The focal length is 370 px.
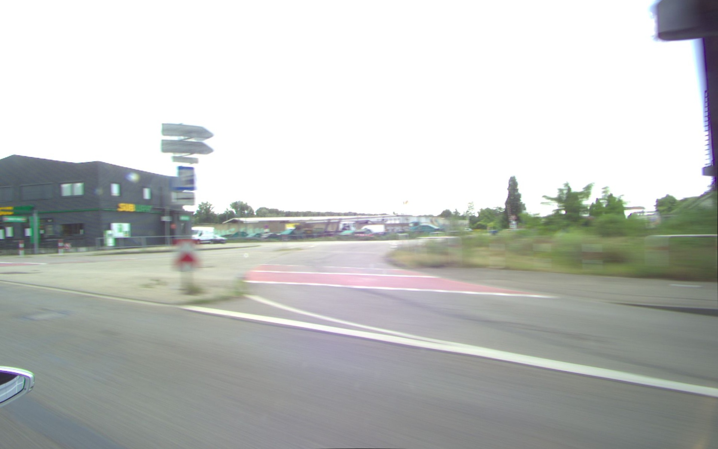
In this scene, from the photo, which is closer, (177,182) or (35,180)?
(177,182)

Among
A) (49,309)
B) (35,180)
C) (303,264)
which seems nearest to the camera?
(49,309)

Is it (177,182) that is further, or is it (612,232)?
(612,232)

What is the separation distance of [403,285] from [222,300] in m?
4.59

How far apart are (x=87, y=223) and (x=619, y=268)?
37416 mm

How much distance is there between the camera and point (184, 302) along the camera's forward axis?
7692 mm

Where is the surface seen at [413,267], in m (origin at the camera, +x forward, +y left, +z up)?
(13.81, -2.03, -1.32)

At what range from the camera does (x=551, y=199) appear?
128ft

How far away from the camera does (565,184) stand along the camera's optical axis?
121 ft

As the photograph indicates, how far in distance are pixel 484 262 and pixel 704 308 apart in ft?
22.8

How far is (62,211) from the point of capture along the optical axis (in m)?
32.2

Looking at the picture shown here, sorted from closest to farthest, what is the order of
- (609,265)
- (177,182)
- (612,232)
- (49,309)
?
1. (49,309)
2. (177,182)
3. (609,265)
4. (612,232)

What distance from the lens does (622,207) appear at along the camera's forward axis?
129 ft

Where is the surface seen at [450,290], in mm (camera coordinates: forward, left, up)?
(8961, -2227, -1394)

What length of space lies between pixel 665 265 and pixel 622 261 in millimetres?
1573

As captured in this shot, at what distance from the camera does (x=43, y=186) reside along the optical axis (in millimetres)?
32820

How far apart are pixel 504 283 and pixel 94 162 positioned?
35.1 metres

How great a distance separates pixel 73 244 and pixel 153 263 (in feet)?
55.2

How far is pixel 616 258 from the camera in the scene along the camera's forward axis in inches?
453

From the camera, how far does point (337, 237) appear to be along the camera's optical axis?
51602 mm

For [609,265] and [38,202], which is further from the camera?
[38,202]

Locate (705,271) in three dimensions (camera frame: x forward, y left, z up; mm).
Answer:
(9222, -8704, -960)

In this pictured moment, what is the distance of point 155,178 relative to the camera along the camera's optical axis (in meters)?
37.6
